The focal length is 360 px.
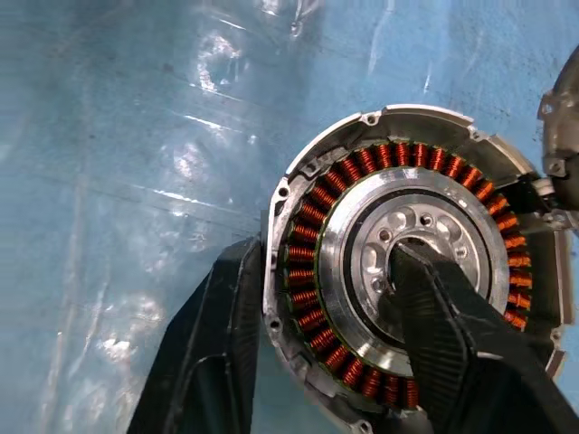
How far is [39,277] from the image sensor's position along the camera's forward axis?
99 millimetres

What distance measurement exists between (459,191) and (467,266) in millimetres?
23

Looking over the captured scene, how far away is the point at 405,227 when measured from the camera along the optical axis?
0.344 ft

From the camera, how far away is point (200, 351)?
2.40 inches

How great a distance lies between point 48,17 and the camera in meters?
0.108

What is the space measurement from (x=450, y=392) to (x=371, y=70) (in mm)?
121

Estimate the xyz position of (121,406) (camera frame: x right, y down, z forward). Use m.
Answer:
(-0.046, 0.052, 0.100)

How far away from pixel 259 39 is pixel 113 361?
0.388ft

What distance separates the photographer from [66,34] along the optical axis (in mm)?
110

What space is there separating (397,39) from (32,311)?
0.537ft

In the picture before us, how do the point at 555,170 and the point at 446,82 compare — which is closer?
the point at 555,170

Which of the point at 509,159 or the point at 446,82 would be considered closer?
the point at 509,159

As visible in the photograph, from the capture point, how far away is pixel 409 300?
8.9 centimetres

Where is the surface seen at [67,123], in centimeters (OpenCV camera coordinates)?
(-6.6, -3.0, 10.7)

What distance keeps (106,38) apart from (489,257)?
5.44 inches

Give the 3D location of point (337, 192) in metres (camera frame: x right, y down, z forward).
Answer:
(0.015, -0.008, 0.105)

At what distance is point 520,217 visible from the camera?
0.115 metres

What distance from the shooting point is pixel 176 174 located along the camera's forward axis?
0.377 ft

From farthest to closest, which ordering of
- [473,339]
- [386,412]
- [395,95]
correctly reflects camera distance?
[395,95], [386,412], [473,339]

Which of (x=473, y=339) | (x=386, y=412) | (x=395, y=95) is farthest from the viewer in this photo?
(x=395, y=95)

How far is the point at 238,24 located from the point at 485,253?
115 millimetres

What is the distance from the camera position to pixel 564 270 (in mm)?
107
